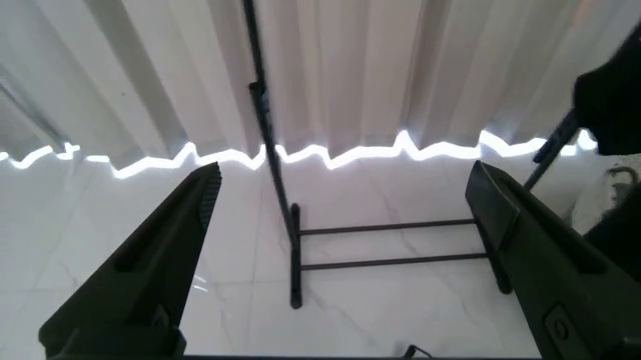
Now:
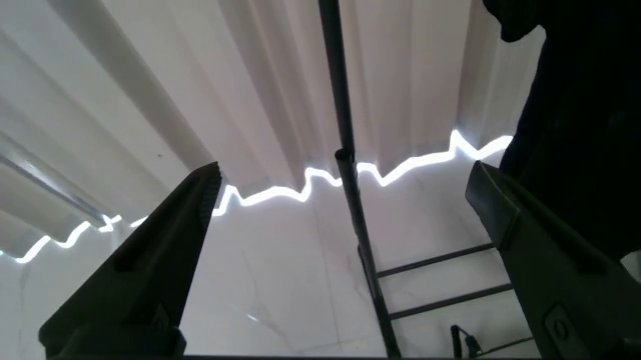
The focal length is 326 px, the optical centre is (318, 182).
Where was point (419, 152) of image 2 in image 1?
[366, 143]
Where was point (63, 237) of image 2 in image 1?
[20, 156]
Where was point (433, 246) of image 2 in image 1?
[357, 223]
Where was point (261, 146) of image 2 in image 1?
[223, 103]
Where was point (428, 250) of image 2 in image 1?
[352, 225]
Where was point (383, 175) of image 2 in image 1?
[331, 158]
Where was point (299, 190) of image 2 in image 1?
[252, 157]
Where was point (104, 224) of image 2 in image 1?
[64, 151]
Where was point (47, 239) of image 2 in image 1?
[4, 156]
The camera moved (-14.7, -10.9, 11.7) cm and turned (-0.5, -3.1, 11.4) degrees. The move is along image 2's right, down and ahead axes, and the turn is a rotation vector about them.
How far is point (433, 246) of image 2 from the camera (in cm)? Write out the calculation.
Match in image 1: (357, 223)
Lens distortion: small
Without the rotation = (357, 223) rotated by (0.5, 3.1, -11.4) degrees = (382, 210)
Parallax in x = 382 - 433 = -51 px
Pixels from centre = 382 - 318 = 64 px
Depth = (focal length * move right - pixels from centre * move ahead) / parallax = (326 * (-14.7) - 64 * 11.7) / (-51) = (-4792.2 - 748.8) / (-51) = -5541 / (-51) = 108.6 cm
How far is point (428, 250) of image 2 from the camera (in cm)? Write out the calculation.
Match in image 1: (352, 225)
Lens distortion: small
Without the rotation = (352, 225) rotated by (0.5, 3.1, -11.4) degrees = (377, 213)
Parallax in x = 377 - 428 = -51 px
Pixels from centre = 377 - 318 = 59 px
Depth = (focal length * move right - pixels from centre * move ahead) / parallax = (326 * (-14.7) - 59 * 11.7) / (-51) = (-4792.2 - 690.3) / (-51) = -5482.5 / (-51) = 107.5 cm
